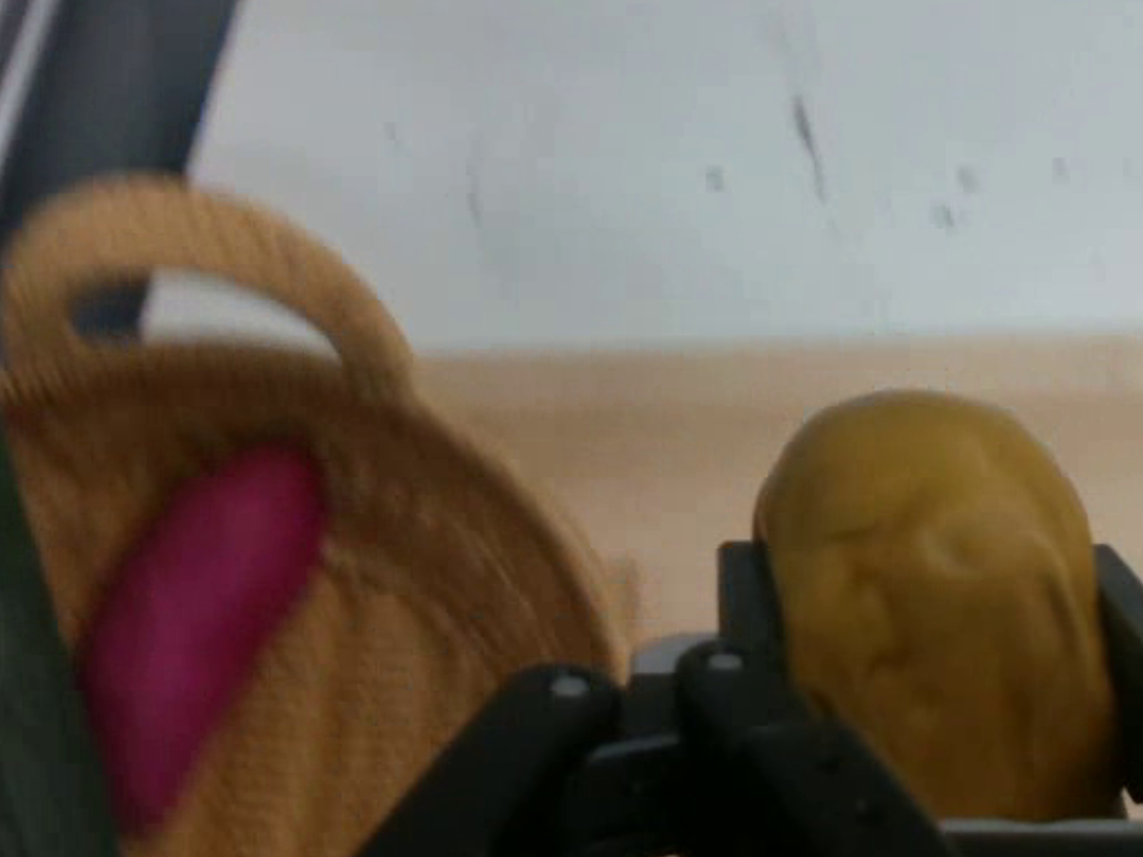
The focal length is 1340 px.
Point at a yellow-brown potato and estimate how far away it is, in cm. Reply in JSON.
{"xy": [939, 593], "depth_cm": 15.0}
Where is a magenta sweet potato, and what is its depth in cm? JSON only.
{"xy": [196, 618], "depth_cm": 35.5}
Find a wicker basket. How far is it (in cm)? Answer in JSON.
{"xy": [431, 618], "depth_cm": 38.2}
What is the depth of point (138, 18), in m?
0.715
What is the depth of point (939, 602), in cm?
15.0
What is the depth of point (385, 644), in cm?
38.3
